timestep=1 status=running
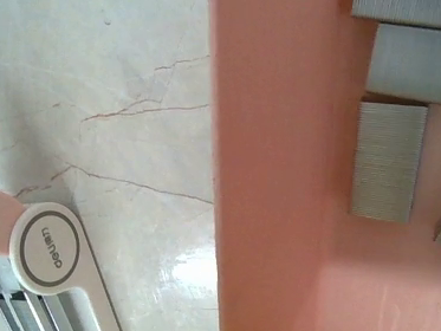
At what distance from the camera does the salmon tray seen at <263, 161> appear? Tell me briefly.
76 mm, roughly.

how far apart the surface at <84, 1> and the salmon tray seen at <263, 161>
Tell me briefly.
That's roughly 67 mm.

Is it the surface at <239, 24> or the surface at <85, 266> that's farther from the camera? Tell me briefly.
I'd go with the surface at <85, 266>.

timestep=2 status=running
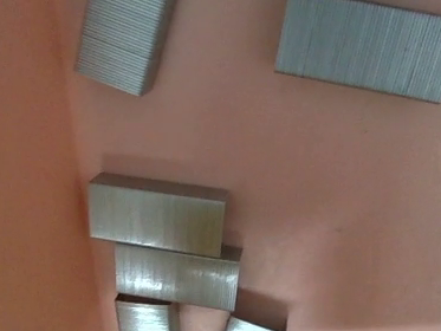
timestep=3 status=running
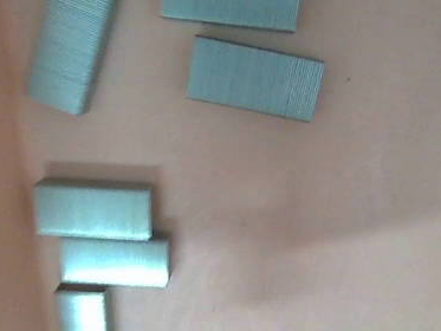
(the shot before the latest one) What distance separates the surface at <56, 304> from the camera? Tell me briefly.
Approximately 91 mm.

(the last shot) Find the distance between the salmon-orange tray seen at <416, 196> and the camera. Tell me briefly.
Approximately 109 mm.

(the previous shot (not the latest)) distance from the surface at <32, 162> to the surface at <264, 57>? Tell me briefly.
approx 44 mm

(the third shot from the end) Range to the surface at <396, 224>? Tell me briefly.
Maybe 98 mm.

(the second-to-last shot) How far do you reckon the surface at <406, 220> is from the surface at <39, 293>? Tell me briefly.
Estimated: 71 mm.

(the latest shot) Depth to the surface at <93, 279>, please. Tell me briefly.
Looks like 113 mm.

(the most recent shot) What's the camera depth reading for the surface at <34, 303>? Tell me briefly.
About 118 mm from the camera.

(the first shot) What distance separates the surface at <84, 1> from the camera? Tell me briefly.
Roughly 115 mm from the viewpoint.

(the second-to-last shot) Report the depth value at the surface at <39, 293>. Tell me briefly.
Its depth is about 85 mm.

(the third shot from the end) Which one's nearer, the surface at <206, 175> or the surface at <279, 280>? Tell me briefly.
I'd say the surface at <279, 280>.

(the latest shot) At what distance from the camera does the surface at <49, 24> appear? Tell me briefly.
99 mm from the camera.

